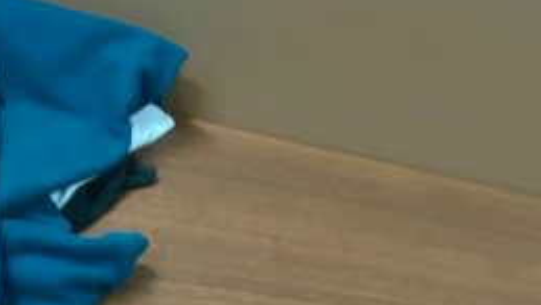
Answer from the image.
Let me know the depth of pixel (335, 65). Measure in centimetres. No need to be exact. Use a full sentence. Pixel (335, 65) lies at roughly 59 cm from the camera.
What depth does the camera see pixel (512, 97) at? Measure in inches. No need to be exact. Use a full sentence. Looking through the camera, pixel (512, 97) is about 23 in away.
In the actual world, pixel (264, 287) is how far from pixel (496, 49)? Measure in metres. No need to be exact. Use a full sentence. Between pixel (264, 287) and pixel (496, 49), the distance is 0.30 m.
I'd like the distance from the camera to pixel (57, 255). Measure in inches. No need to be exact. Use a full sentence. Looking through the camera, pixel (57, 255) is about 14 in away.
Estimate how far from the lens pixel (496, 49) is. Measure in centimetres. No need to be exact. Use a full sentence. Pixel (496, 49) sits 57 cm from the camera.
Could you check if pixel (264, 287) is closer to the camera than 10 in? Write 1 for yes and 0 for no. 0
